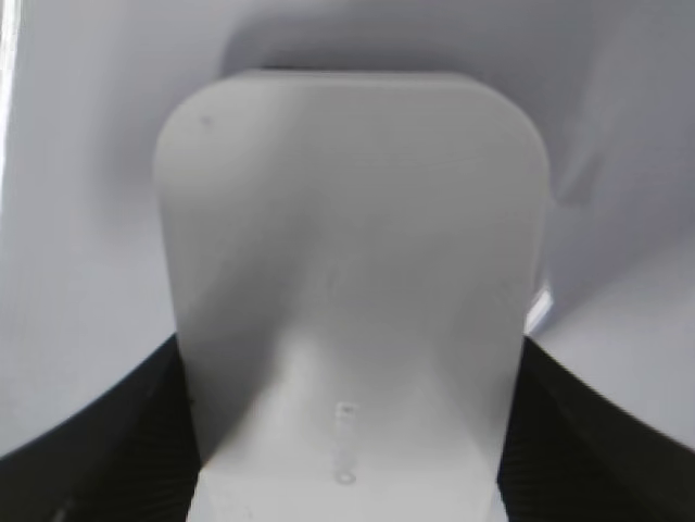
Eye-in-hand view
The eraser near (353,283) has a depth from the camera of 91 mm.
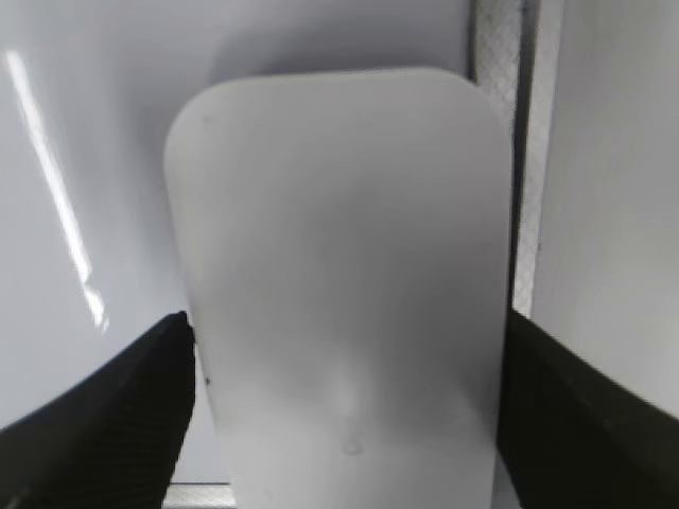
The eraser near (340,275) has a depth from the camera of 96 mm.
